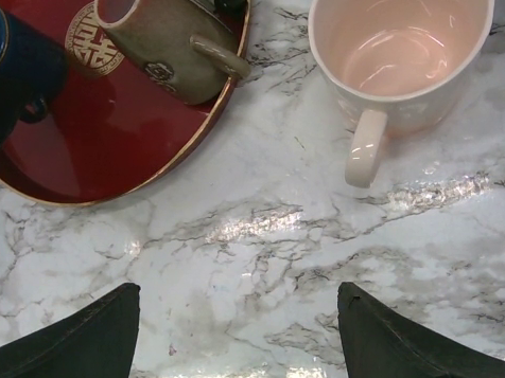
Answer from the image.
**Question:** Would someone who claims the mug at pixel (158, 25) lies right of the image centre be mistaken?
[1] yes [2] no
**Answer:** 1

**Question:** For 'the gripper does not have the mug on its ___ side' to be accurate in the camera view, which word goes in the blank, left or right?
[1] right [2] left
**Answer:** 1

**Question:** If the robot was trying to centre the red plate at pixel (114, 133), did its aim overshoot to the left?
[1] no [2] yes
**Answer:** 1

